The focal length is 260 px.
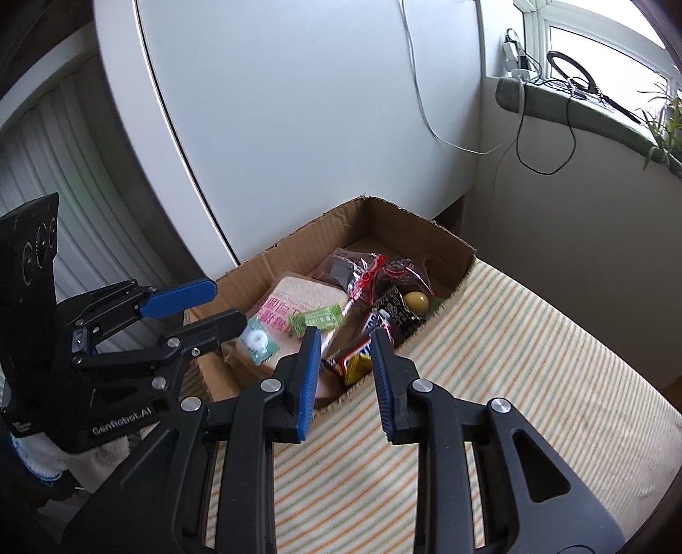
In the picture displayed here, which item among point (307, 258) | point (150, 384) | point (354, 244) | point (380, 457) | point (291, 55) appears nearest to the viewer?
point (150, 384)

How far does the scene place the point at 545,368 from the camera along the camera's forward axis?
7.44 inches

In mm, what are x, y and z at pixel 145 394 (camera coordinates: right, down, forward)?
(-81, 52, 76)

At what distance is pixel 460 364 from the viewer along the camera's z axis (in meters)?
0.217

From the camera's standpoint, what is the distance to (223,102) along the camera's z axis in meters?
0.193

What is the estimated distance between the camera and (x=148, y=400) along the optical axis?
2.93 inches

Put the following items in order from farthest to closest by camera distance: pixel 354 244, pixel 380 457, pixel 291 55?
pixel 354 244
pixel 291 55
pixel 380 457

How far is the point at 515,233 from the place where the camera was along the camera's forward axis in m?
0.593

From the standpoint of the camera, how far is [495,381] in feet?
0.647

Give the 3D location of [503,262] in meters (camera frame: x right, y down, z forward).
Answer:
(0.474, -0.021, 0.676)

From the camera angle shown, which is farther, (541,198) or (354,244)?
(541,198)

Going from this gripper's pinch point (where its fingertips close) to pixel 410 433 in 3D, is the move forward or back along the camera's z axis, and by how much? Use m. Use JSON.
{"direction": "back", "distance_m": 0.064}

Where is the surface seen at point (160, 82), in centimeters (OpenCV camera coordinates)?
(-15.8, -16.1, 13.9)

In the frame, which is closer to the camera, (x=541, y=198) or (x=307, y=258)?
(x=307, y=258)

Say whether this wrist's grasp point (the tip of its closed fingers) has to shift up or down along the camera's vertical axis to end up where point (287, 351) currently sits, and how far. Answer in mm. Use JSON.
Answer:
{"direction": "down", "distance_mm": 31}

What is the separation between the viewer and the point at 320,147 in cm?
29.4

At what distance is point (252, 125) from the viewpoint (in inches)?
8.88

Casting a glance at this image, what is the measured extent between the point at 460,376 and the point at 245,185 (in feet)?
0.945

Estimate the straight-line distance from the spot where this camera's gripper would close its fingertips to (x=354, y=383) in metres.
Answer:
0.077

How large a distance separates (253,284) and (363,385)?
17.2cm

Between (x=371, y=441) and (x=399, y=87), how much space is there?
0.436 metres

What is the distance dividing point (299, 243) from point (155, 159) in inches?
7.20

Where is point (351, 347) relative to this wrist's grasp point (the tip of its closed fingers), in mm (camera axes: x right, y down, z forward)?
(5, 26, 74)

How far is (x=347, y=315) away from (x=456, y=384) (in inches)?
4.79

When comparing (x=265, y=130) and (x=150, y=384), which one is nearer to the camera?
(x=150, y=384)

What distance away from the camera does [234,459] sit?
46mm

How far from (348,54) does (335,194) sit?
0.193 m
